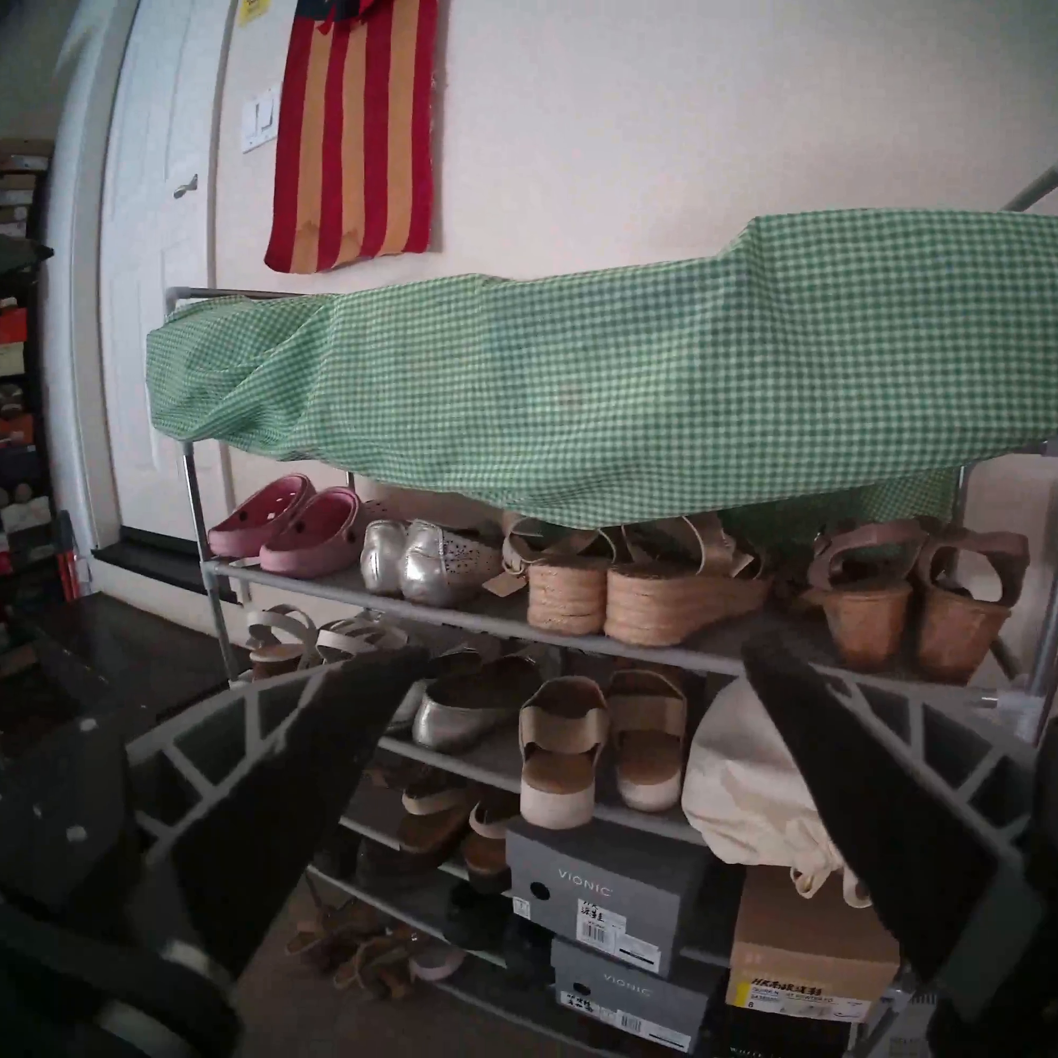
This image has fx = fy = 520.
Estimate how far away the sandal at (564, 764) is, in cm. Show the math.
True size ≈ 14.2 cm
Opposite edges: (564, 676), (564, 828)
Size in pixels = 828 - 676 = 152 px
Distance = focal length · true size / size in pixels = 520 · 14.2 / 152 = 48.6 cm
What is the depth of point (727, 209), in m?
0.573
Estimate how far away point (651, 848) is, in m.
0.459
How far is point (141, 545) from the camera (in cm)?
144.2
